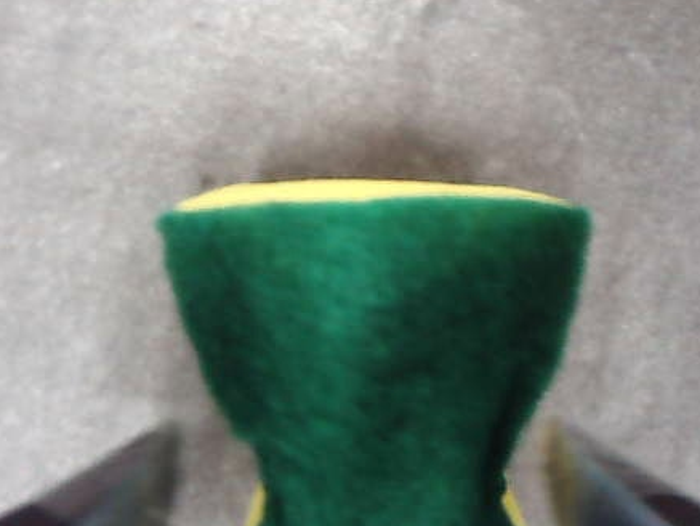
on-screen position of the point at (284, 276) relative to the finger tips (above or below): above
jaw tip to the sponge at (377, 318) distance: 1.5 inches
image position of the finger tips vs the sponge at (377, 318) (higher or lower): lower
